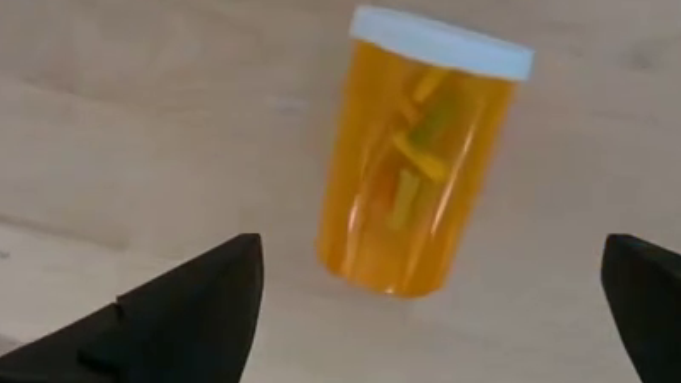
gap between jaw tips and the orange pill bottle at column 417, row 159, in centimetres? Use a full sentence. The distance from the fingertips to the orange pill bottle at column 417, row 159 is 3.9cm.
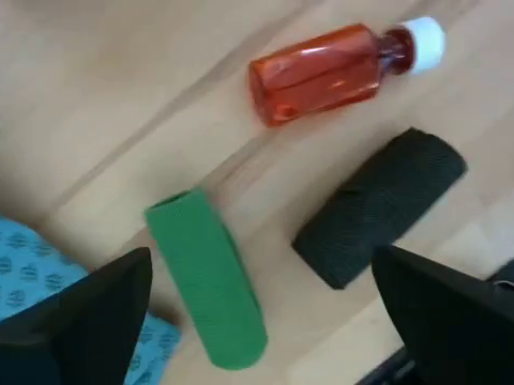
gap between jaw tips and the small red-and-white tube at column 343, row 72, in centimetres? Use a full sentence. The distance from the fingertips to the small red-and-white tube at column 343, row 72 is 12.0cm.
